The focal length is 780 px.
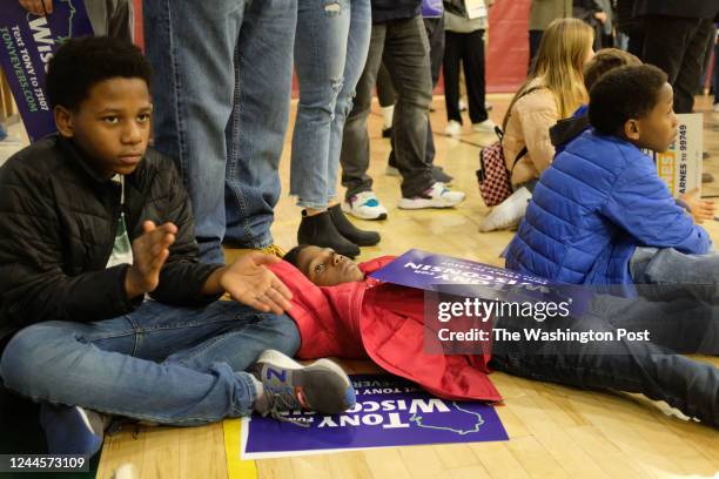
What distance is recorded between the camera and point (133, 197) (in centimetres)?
157

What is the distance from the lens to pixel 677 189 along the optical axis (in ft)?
7.76

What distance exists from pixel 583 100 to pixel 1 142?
3230 mm

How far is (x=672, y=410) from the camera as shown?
1510mm

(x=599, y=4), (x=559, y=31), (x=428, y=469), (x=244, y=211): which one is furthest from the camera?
(x=599, y=4)

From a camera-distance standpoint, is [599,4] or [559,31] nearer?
[559,31]

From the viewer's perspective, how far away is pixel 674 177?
7.78ft

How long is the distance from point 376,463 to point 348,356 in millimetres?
451

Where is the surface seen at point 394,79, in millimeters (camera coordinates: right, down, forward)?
(140, -649, 3148)

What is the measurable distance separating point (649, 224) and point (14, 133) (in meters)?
4.21

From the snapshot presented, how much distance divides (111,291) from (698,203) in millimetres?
1528

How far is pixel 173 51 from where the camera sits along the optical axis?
186 centimetres

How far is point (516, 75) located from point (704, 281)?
615 cm

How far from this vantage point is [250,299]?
1438 millimetres

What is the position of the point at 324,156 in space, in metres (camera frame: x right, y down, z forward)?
(-0.11, -0.25, 2.38)

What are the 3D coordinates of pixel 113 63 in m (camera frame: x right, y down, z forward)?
(-0.47, -0.34, 1.49)

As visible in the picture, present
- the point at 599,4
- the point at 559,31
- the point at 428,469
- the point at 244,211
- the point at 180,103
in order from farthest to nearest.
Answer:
the point at 599,4 → the point at 559,31 → the point at 244,211 → the point at 180,103 → the point at 428,469

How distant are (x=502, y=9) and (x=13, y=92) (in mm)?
6079

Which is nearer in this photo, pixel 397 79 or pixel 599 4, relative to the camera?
pixel 397 79

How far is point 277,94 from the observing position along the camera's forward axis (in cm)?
223

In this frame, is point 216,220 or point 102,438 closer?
point 102,438

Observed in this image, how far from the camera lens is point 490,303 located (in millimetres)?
1637

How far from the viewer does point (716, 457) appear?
4.41ft
